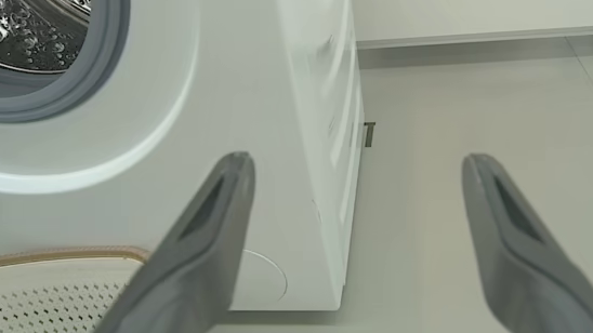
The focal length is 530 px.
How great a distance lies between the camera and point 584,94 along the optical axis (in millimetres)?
961

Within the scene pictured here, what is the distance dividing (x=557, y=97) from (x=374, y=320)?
610 mm

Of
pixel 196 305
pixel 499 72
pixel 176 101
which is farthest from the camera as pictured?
pixel 499 72

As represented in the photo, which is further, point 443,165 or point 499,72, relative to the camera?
point 499,72

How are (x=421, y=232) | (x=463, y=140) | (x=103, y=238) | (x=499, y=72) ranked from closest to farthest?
(x=103, y=238) < (x=421, y=232) < (x=463, y=140) < (x=499, y=72)

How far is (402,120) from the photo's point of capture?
39.32 inches

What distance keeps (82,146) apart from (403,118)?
621 millimetres

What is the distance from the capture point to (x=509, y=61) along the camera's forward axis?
3.677ft

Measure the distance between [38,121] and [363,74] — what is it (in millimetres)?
766

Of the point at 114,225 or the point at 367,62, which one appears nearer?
the point at 114,225

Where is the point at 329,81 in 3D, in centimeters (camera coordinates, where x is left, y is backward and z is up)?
(-3.7, -61.4, 10.0)

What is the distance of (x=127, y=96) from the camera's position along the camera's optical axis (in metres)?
0.51

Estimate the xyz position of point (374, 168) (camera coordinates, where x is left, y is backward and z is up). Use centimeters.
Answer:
(-13.1, -89.1, 0.0)

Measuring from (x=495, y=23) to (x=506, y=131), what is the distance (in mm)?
277

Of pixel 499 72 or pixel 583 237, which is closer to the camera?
pixel 583 237

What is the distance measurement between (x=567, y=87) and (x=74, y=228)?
89.7cm

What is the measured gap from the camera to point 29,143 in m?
0.56

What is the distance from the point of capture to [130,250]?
598 millimetres

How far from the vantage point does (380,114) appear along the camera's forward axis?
3.387 feet

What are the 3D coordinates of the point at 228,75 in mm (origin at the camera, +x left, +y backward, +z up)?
(59, -461, 80)

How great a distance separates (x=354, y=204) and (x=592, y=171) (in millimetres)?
371

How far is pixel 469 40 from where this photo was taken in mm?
1092

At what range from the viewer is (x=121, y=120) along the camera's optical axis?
1.734 feet
